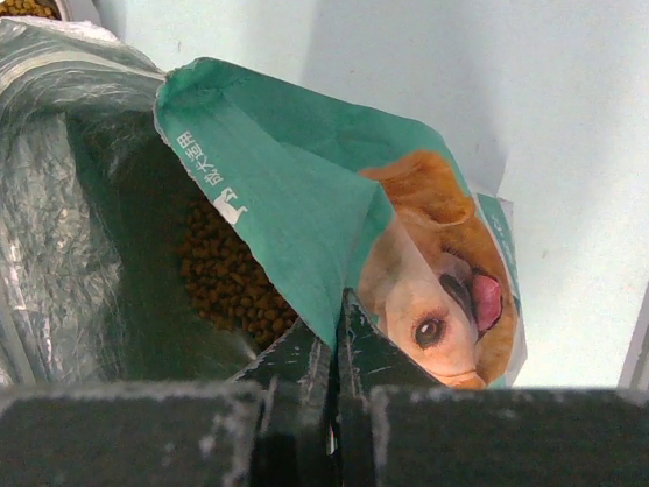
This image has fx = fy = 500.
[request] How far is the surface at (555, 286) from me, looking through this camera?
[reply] It's roughly 46.3 centimetres from the lens.
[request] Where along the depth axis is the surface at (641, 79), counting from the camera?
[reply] Close to 45.4 centimetres.
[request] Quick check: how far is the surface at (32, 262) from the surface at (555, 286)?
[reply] roughly 43.6 centimetres
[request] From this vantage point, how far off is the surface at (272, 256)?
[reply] 11.1 centimetres or so.
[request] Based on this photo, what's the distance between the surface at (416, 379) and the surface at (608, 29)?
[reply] Straight line: 49.5 centimetres.
